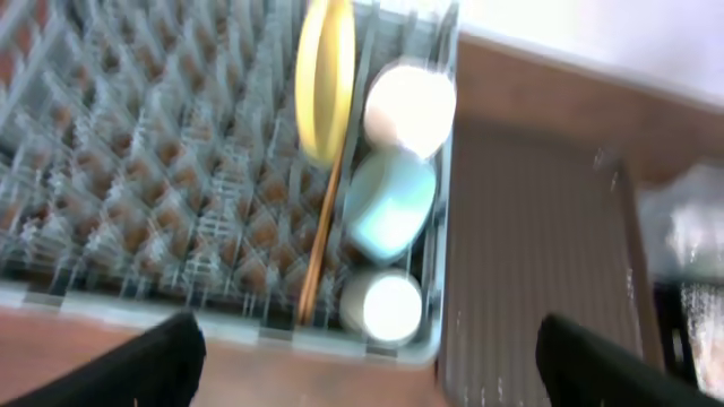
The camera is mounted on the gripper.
### 9.9 centimeters of clearance, enough for the cup? Yes or no?
Yes

### Depth to the cup, please. Use a full sentence.
The cup sits 34.0 centimeters from the camera.

